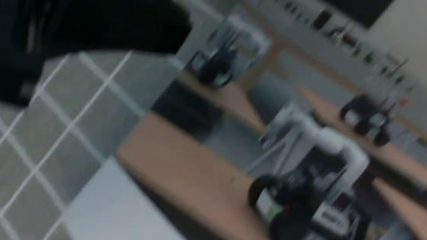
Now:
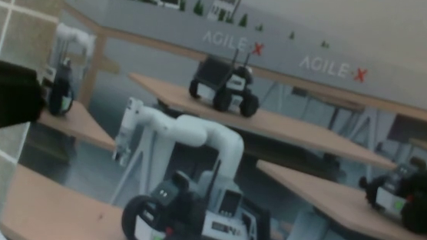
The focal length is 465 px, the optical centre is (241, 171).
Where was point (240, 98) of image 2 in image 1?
[377, 131]
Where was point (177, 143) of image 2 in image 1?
[315, 146]
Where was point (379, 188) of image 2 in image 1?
out of view
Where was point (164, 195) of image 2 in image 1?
[292, 180]
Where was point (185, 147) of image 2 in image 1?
[320, 152]
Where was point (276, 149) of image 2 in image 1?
[391, 175]
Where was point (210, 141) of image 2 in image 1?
[342, 153]
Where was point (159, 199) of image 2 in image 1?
[286, 182]
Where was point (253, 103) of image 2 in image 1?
[385, 137]
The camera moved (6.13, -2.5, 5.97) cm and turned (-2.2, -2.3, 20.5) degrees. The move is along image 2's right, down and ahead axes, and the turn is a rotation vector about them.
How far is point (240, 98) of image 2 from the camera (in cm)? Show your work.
Match in image 1: (377, 131)
Lens distortion: small
Corrected for the turn = (377, 131) rotated by (2.2, 2.3, -20.5) degrees = (372, 63)
Parallax in x = 372 - 240 = 132 px
Pixels from centre = 372 - 241 = 131 px
Depth = (focal length * move right - pixels from centre * move ahead) / parallax = (465 * 6.13 - 131 * 5.97) / 132 = (2850.45 - 782.07) / 132 = 2068.38 / 132 = 15.7 cm
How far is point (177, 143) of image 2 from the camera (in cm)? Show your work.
Match in image 1: (315, 146)
Lens distortion: small
Corrected for the turn = (315, 146) rotated by (2.2, 2.3, -20.5) degrees = (317, 100)
Parallax in x = 317 - 177 = 140 px
Pixels from centre = 317 - 241 = 76 px
Depth = (focal length * move right - pixels from centre * move ahead) / parallax = (465 * 6.13 - 76 * 5.97) / 140 = (2850.45 - 453.72) / 140 = 2396.73 / 140 = 17.1 cm
